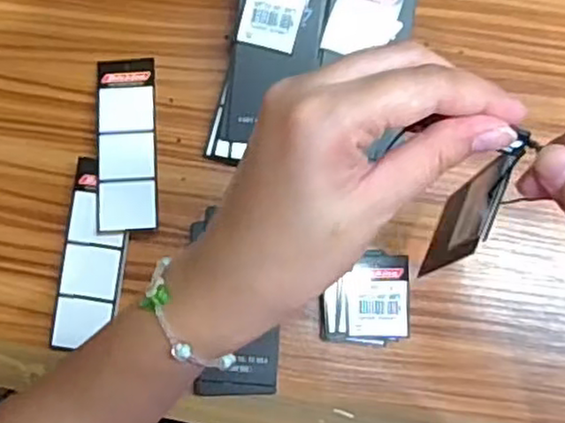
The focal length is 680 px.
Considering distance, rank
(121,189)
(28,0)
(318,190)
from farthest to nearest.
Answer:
(28,0) → (121,189) → (318,190)

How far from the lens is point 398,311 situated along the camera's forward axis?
16.35 inches

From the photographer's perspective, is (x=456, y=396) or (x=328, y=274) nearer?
(x=328, y=274)

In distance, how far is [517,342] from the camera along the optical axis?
0.436m

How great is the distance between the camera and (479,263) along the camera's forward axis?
0.441 m

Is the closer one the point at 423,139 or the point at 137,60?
the point at 423,139

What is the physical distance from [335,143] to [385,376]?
0.799 ft

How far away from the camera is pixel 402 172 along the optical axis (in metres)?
0.242

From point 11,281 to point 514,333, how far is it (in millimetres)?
320

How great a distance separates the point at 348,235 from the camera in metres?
0.239

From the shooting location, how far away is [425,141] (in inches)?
9.48

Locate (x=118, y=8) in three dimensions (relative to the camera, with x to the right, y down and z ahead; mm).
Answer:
(-110, -135, 459)

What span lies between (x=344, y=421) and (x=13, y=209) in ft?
0.833

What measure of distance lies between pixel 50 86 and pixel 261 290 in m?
0.277

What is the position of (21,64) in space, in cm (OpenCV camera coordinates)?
(-17.5, -9.9, 45.0)

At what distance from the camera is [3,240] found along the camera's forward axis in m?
0.432

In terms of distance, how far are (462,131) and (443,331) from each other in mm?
224

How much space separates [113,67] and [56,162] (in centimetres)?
7.3

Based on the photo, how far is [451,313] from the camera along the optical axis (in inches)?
17.18

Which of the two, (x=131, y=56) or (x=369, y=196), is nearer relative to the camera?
(x=369, y=196)

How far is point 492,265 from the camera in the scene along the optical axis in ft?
1.449

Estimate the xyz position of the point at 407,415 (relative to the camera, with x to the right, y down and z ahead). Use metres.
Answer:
(0.077, 0.127, 0.424)

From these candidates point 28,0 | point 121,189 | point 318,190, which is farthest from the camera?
point 28,0
